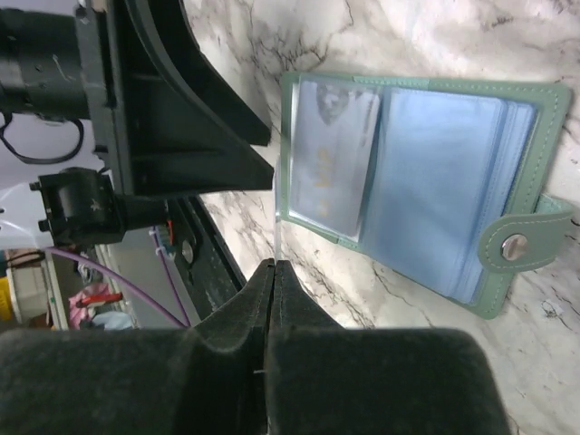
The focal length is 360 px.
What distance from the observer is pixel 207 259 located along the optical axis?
0.430m

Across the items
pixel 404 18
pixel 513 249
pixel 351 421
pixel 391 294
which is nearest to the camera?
pixel 351 421

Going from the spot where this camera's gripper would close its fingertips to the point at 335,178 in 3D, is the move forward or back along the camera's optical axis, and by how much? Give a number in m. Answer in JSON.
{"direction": "forward", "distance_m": 0.067}

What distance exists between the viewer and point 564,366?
0.489 ft

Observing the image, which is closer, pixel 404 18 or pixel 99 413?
pixel 99 413

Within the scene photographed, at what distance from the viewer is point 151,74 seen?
17.0cm

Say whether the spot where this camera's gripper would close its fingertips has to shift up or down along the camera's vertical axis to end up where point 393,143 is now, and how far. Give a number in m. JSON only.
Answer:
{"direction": "up", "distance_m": 0.058}

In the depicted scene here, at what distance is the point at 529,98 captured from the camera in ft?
0.463

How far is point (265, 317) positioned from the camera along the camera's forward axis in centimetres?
8.5

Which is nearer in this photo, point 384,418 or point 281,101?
point 384,418

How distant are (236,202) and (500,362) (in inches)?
10.04

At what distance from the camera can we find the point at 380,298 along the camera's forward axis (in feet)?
0.737

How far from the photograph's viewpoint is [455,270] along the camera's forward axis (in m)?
0.169

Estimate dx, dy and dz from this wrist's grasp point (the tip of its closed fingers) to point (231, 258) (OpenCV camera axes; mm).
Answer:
(-61, 23, 239)

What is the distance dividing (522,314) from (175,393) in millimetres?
171

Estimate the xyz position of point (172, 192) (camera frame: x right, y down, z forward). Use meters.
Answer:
(-0.066, -0.015, 0.196)

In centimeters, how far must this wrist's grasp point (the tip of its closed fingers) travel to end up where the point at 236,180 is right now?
7.7

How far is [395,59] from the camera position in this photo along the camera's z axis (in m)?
0.185

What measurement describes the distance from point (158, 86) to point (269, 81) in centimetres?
11.7

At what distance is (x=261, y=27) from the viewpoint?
26.8cm

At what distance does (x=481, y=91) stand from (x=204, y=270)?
1.208 ft

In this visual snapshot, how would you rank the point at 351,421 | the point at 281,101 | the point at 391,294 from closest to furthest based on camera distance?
the point at 351,421 < the point at 391,294 < the point at 281,101

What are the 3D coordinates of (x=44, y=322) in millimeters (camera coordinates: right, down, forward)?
(-1499, 617, 2121)

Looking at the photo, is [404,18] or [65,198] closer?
[404,18]

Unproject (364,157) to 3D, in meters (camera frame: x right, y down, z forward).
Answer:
(0.040, -0.035, 0.198)

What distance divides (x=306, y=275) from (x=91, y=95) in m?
0.186

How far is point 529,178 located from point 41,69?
239mm
